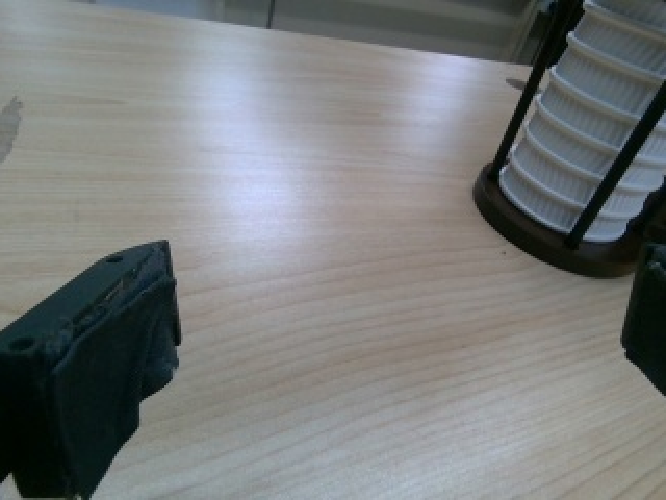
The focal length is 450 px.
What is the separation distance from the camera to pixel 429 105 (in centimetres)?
38.8

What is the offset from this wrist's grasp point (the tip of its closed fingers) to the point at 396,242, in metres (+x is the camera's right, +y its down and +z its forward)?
(0.016, -0.006, 0.110)

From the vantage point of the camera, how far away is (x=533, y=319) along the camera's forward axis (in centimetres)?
19.9

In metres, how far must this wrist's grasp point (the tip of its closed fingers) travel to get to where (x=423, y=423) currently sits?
0.067

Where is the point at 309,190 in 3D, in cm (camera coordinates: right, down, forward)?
(-1.2, -3.1, 24.0)

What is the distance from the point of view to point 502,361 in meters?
0.175

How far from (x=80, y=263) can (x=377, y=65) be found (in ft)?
1.180

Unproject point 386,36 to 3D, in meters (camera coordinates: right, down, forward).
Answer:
(0.195, -0.779, 1.637)

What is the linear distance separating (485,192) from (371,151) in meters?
0.079

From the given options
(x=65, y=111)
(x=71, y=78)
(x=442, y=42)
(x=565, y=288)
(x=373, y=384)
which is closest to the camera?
(x=373, y=384)

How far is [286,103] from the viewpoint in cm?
32.5

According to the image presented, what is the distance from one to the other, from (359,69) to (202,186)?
0.846 feet

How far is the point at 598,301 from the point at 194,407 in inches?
7.69

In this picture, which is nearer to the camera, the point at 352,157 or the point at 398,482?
the point at 398,482

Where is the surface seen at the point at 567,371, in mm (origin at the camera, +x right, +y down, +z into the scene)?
(95, 49, 178)

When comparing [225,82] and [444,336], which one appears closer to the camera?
[444,336]

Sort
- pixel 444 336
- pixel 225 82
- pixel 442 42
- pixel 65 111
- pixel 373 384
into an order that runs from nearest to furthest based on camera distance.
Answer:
pixel 373 384, pixel 444 336, pixel 65 111, pixel 225 82, pixel 442 42

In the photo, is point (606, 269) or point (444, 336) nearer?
point (444, 336)

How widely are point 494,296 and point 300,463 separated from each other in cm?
12.0

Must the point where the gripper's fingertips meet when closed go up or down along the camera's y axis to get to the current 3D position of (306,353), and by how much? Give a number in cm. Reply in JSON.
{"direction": "down", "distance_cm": 3.4}

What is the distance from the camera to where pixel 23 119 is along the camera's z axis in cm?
23.5

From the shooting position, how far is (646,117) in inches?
7.37

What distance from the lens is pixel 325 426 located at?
140mm

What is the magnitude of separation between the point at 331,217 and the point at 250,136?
8.6 cm

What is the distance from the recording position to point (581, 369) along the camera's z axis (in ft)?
0.593

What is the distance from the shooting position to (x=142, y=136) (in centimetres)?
24.7

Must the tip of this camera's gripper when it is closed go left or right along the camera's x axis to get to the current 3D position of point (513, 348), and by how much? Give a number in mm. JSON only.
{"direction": "right", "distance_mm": 59}
